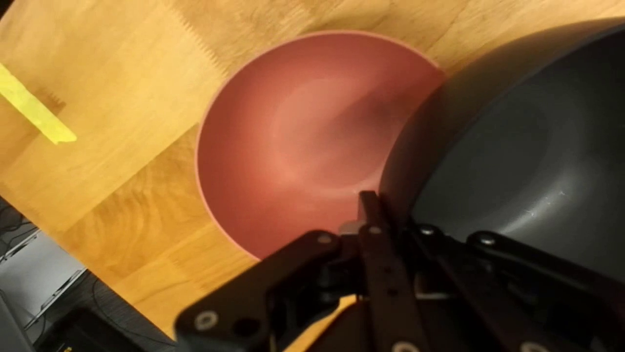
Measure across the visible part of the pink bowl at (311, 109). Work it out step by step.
Real size ≈ 17.0 cm
Edges: (235, 242), (363, 32)
Size in pixels = √((363 - 235)² + (242 - 32)²) = 246 px
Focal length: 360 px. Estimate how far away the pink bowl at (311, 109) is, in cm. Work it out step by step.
Depth = focal length · real size / size in pixels = 360 · 17.0 / 246 = 24.9 cm
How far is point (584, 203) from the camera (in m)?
0.192
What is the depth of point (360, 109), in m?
0.262
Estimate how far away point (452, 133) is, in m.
0.113
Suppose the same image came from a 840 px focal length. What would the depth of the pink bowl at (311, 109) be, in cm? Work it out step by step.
Depth = focal length · real size / size in pixels = 840 · 17.0 / 246 = 58.0 cm
